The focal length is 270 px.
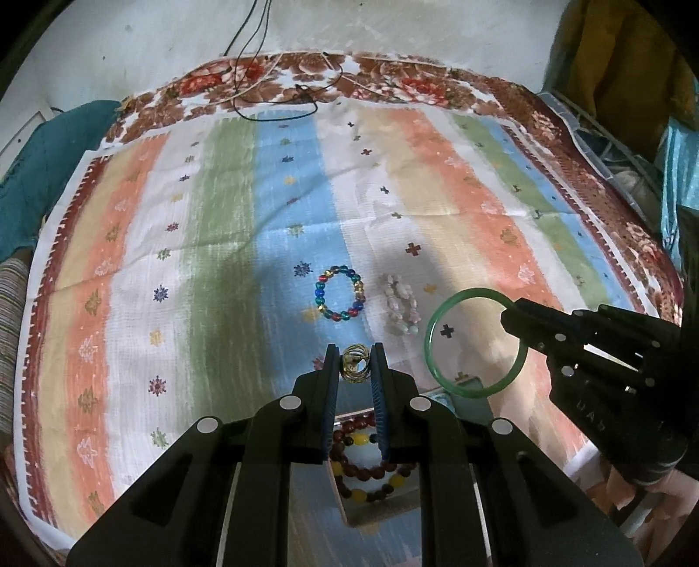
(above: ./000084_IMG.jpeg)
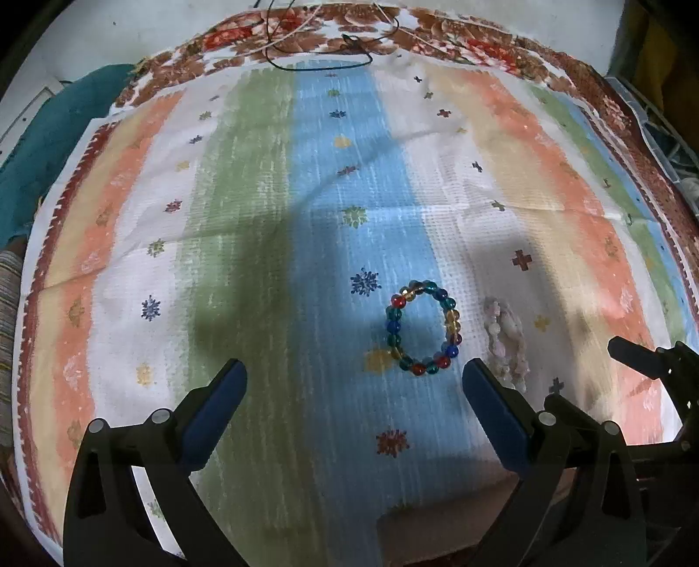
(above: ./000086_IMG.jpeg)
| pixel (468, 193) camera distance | 9.2 inches |
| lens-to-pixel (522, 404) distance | 2.9 inches |
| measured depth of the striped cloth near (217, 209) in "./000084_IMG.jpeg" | 13.7 inches |
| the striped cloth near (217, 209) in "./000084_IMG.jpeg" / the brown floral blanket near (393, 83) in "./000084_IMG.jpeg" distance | 25.7 inches |
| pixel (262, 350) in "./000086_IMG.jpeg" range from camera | 7.0 inches |
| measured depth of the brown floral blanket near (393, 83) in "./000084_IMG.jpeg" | 24.7 inches |
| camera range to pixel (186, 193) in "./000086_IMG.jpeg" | 9.1 inches |
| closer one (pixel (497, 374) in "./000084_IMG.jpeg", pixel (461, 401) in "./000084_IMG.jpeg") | pixel (461, 401) in "./000084_IMG.jpeg" |
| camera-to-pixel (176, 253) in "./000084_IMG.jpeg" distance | 11.8 inches |
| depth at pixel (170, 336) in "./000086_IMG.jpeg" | 6.9 inches |
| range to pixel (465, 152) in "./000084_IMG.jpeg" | 20.2 inches |
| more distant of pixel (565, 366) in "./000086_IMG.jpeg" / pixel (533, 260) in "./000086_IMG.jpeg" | pixel (533, 260) in "./000086_IMG.jpeg" |
